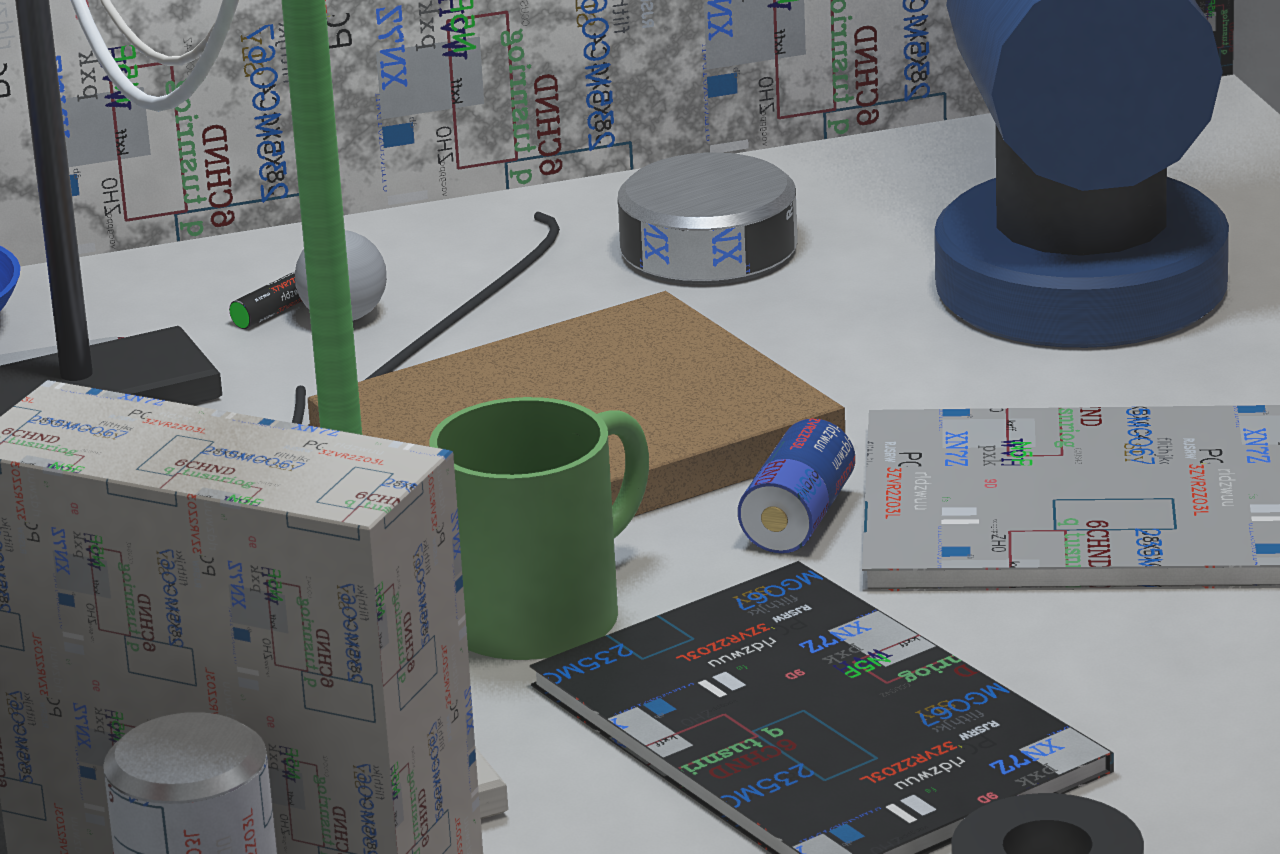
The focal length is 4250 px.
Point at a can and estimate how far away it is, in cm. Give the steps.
Location: (707, 218)
Edge pixels: (619, 218), (796, 218)
Apparent size = 796 − 619 = 177 px
Real size ≈ 8.4 cm
Distance = focal length × real size ÷ apparent size = 4250 × 8.4 ÷ 177 = 201.7 cm
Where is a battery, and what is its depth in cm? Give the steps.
Location: (796, 486)
Edge pixels: (764, 464), (829, 507)
Apparent size = √((829 − 764)² + (507 − 464)²) = 78 px
Real size ≈ 3.2 cm
Distance = focal length × real size ÷ apparent size = 4250 × 3.2 ÷ 78 = 174.4 cm
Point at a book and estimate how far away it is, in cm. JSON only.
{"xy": [816, 718], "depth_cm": 162.5}
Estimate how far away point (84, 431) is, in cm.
144.9
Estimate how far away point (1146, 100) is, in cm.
188.1
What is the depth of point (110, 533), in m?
1.426
